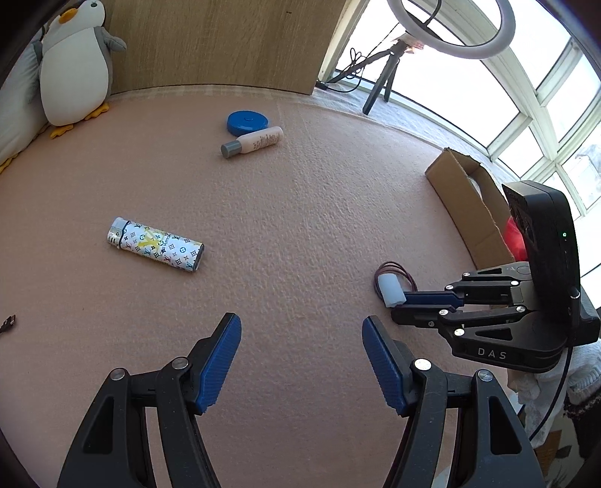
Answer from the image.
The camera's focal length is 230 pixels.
### Now find how far the spot at pixel 399,301 is from the spot at pixel 451,333. (in cm) Number only.
6

### Now find how far the spot at pixel 188,229 is from the spot at pixel 154,250. (in cm) Number only.
3

### Now find how far the spot at pixel 375,384 is from the spot at pixel 133,306. (in cm) Number only.
19

